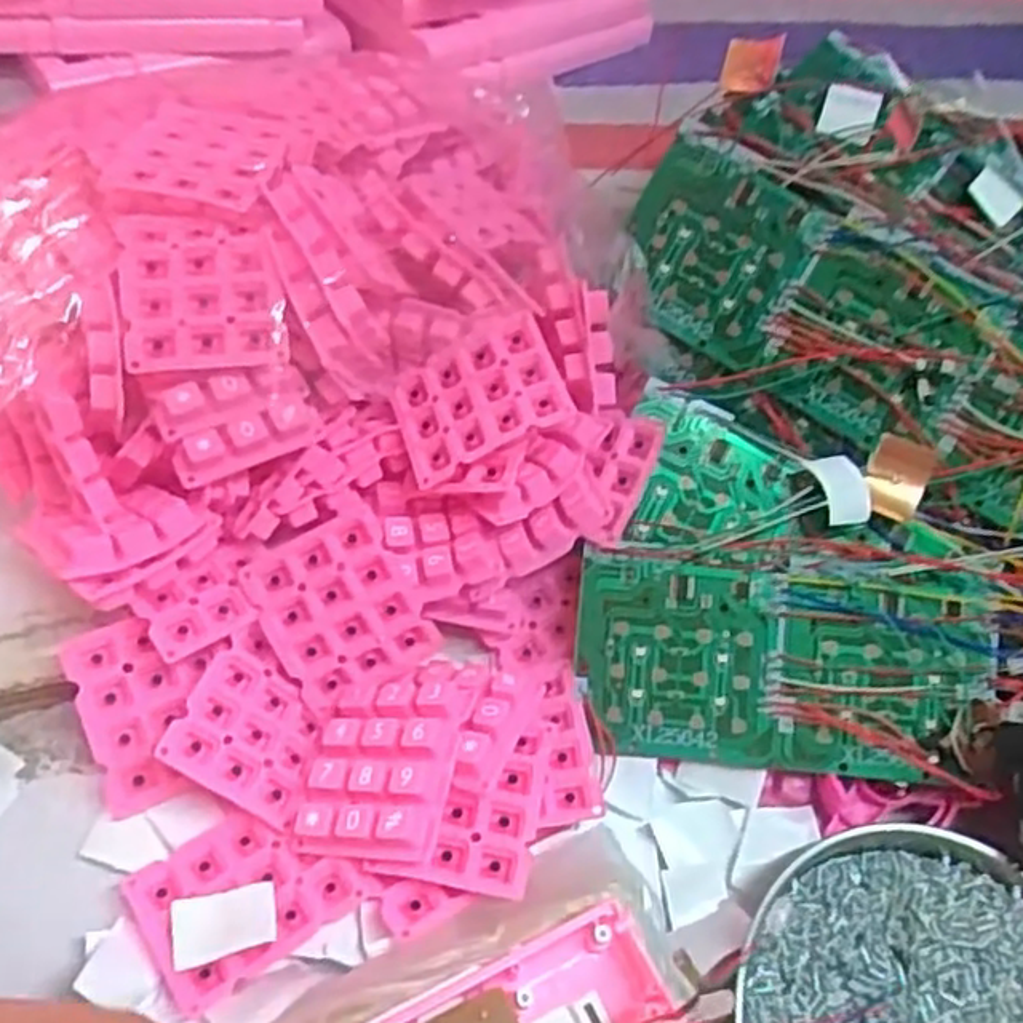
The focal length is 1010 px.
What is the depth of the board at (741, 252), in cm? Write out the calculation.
Endpoints: (749, 161), (671, 340)
Actual span ≈ 7.7 cm
Apparent span = √((749 − 671)² + (340 − 161)²) = 195 px
Depth = focal length × actual span ÷ apparent span = 1010 × 7.7 ÷ 195 = 39.9 cm
